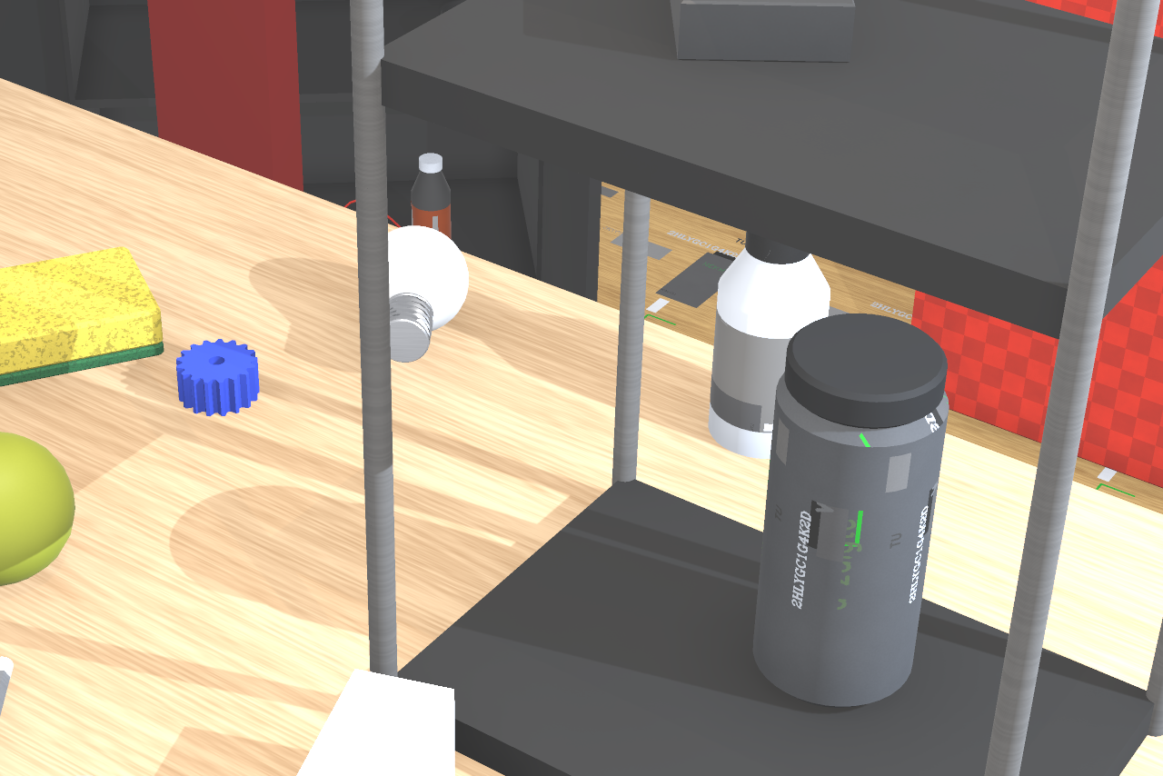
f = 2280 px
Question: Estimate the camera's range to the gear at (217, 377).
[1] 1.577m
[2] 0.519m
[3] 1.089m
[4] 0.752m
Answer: [3] 1.089m

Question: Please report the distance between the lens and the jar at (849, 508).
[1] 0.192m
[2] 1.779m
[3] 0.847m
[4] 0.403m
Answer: [3] 0.847m

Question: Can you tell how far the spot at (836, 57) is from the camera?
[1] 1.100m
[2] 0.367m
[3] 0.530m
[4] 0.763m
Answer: [4] 0.763m

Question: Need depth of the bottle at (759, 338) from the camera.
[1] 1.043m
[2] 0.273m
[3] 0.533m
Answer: [1] 1.043m

